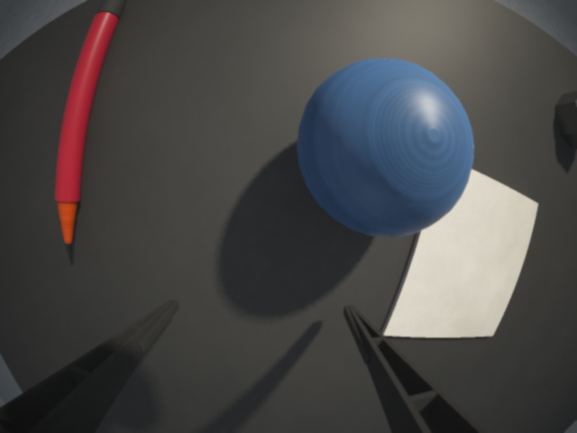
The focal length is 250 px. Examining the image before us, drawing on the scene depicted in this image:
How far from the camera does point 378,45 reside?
0.311 feet

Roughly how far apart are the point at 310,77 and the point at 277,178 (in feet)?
0.15

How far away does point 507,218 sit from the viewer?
0.11m

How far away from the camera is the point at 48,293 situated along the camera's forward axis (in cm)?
11.1

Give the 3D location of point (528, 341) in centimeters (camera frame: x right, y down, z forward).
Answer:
(20.6, 10.7, 12.7)

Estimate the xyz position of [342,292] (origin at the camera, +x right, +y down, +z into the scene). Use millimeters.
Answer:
(25, 35, 112)

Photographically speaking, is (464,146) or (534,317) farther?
(534,317)

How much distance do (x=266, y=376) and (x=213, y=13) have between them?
190 millimetres

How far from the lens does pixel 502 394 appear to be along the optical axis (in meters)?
0.14

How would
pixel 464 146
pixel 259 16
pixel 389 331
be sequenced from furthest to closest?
pixel 389 331, pixel 259 16, pixel 464 146

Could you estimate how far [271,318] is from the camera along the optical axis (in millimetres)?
114

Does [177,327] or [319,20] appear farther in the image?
[177,327]

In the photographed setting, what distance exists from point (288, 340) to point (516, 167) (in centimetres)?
16.3

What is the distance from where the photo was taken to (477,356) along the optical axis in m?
0.12

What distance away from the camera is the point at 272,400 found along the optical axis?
123 mm

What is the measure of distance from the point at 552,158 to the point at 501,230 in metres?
0.08

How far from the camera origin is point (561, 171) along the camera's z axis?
10.5 centimetres

